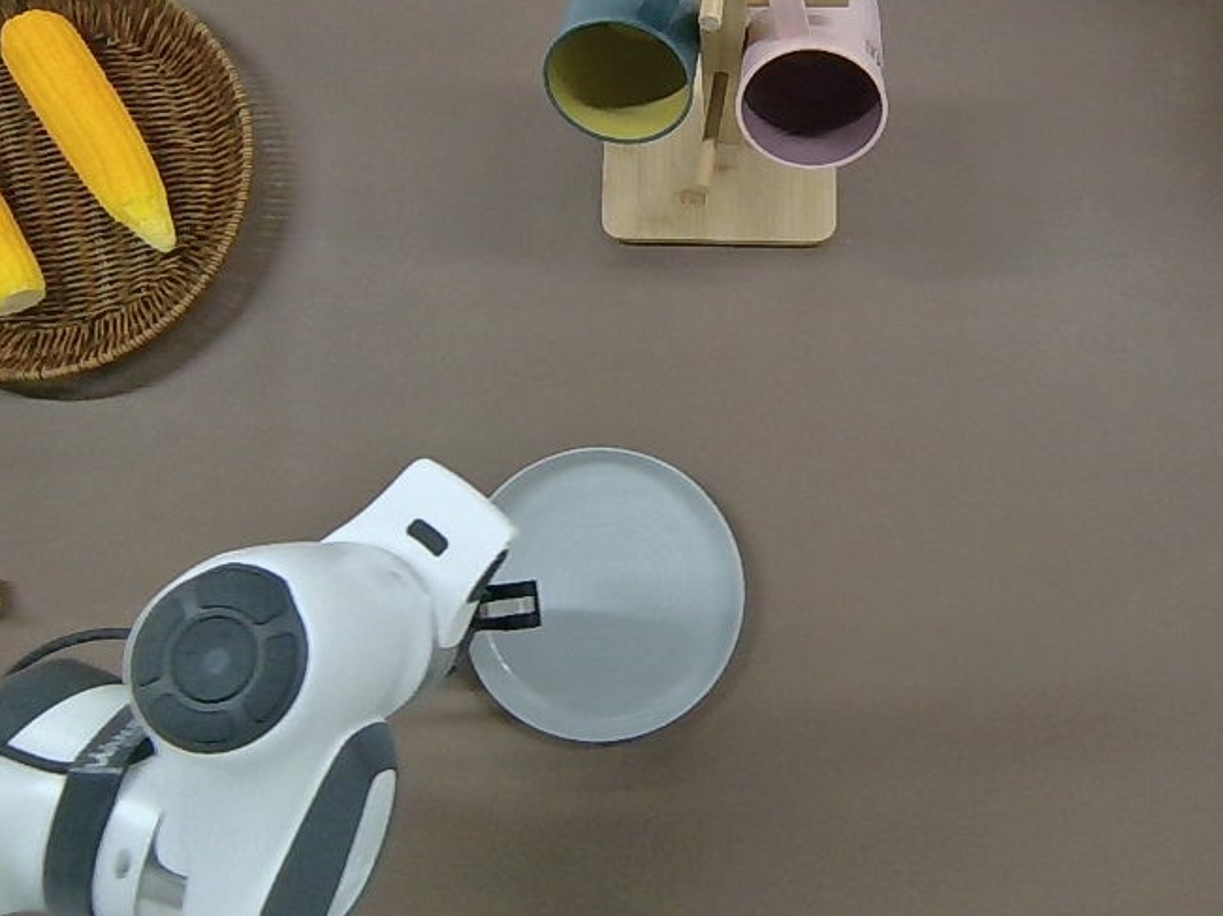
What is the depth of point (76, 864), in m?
0.514
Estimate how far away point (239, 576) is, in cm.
50.4
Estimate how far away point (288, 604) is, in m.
0.500
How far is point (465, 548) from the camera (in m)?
0.641
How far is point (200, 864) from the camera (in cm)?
50.5
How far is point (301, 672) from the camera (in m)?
0.493
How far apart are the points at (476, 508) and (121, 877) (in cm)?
21.8
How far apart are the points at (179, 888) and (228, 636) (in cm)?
10.5
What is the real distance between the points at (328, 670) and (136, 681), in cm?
6.8
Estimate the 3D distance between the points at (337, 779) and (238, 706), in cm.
6.4
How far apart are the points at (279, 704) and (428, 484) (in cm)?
17.6
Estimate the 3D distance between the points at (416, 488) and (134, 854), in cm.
20.3
